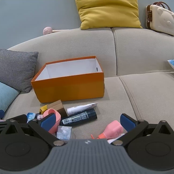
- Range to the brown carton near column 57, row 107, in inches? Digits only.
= 11.9
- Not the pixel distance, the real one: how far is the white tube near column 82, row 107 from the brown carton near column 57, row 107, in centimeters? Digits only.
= 7.7
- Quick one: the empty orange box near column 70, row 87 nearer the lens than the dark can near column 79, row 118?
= No
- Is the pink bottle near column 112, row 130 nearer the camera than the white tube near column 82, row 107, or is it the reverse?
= pink bottle
